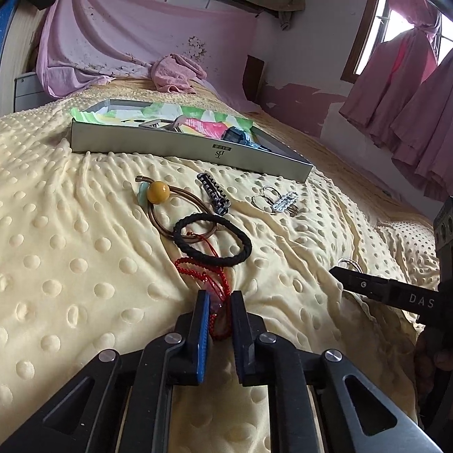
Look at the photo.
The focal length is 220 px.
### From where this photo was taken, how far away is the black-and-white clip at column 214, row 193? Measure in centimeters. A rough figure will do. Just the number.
20

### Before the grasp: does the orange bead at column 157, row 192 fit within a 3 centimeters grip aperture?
Yes

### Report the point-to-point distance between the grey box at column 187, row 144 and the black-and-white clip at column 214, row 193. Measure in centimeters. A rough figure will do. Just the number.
8

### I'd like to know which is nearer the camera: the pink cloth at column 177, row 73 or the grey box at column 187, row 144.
grey box

